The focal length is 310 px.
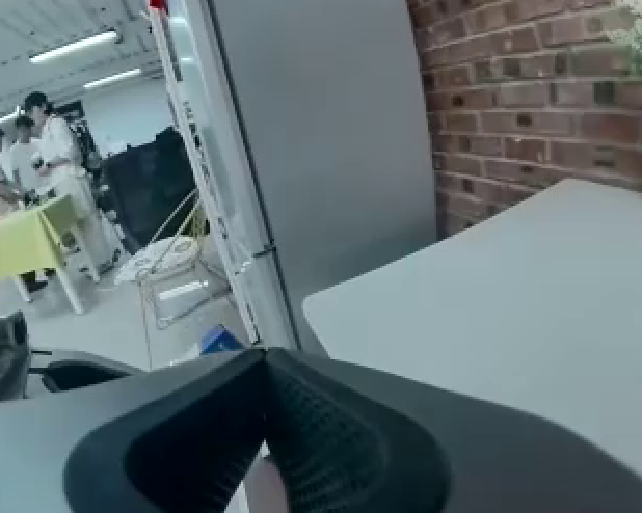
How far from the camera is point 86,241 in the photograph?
2180 millimetres

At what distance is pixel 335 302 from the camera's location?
40.1cm

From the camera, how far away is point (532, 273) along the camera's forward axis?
372 millimetres

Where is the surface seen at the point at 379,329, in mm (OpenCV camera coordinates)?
(64, 79, 348)

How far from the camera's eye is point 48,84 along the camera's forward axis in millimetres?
2673

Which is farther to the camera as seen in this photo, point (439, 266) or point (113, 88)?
point (113, 88)

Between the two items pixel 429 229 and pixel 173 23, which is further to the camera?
pixel 429 229

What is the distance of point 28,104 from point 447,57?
302.9cm

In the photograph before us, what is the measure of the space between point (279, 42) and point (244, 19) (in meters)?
0.09

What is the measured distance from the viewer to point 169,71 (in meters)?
0.91

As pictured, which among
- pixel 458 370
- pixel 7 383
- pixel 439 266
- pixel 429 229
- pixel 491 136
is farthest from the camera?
pixel 429 229

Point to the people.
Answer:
(25, 154)

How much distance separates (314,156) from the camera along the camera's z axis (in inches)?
26.84

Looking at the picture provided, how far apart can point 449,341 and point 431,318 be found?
1.53 inches

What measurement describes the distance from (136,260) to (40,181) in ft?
5.89

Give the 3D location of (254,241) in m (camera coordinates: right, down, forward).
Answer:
(-0.146, -0.031, 0.686)

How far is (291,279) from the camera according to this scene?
770mm

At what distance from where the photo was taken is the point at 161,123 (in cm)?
328.1
